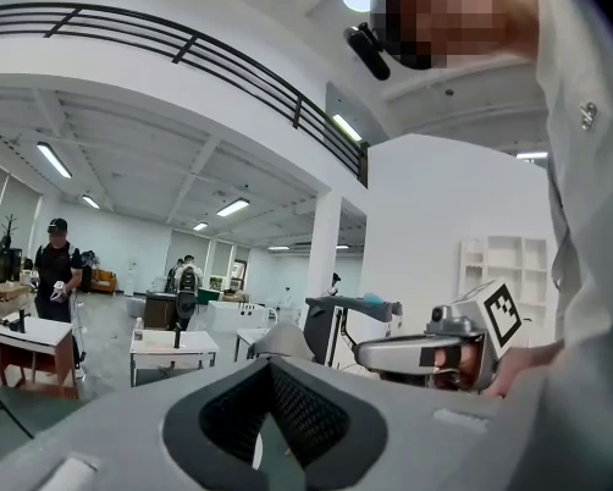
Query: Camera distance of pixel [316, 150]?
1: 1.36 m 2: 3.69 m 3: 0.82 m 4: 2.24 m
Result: 4
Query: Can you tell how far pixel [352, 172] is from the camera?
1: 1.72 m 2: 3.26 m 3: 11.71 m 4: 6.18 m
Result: 2
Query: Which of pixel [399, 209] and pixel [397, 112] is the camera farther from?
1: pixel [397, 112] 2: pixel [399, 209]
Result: 1
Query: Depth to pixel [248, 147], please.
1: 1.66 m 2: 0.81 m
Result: 1
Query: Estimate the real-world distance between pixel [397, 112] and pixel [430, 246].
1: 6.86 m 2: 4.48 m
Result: 2
